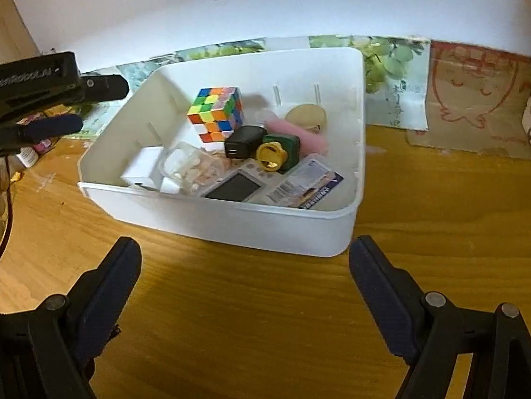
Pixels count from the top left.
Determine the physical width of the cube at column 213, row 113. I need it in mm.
74
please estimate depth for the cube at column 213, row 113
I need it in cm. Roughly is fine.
37
